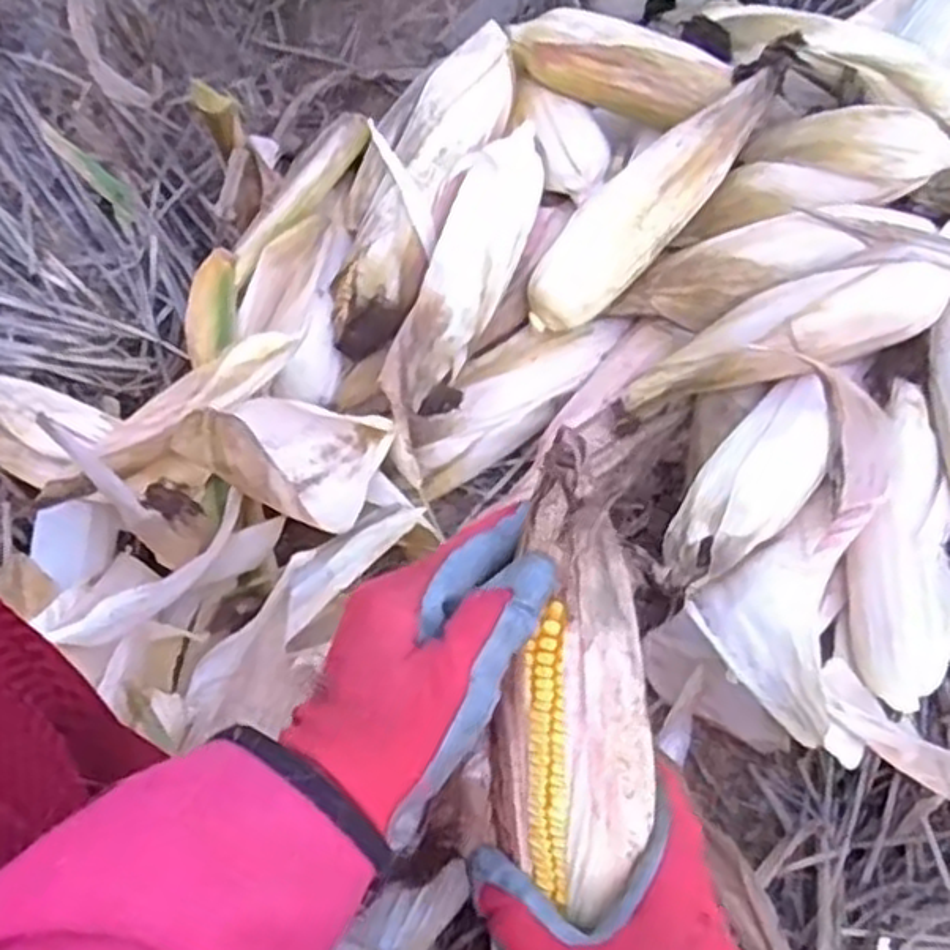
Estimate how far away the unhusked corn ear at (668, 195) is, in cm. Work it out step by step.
Edges: (775, 66), (532, 326)
Real size ≈ 25.8 cm
Size in pixels = √((775 - 532)² + (326 - 66)²) = 356 px
Focal length ≈ 980 px
Depth = focal length · real size / size in pixels = 980 · 25.8 / 356 = 71.0 cm
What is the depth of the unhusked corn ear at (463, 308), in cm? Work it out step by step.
Edges: (532, 123), (393, 456)
Real size ≈ 26.0 cm
Size in pixels = √((532 - 393)² + (456 - 123)²) = 361 px
Depth = focal length · real size / size in pixels = 980 · 26.0 / 361 = 70.6 cm
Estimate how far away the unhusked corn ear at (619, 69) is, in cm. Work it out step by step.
Edges: (507, 29), (713, 101)
Real size ≈ 16.4 cm
Size in pixels = √((713 - 507)² + (101 - 29)²) = 218 px
Depth = focal length · real size / size in pixels = 980 · 16.4 / 218 = 73.7 cm
